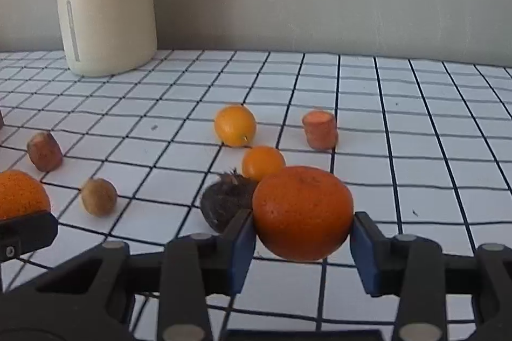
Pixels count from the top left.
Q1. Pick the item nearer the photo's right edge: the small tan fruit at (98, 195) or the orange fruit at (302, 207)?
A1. the orange fruit

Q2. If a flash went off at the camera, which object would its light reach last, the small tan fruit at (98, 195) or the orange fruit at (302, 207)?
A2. the small tan fruit

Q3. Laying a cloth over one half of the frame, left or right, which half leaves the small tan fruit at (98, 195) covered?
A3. left

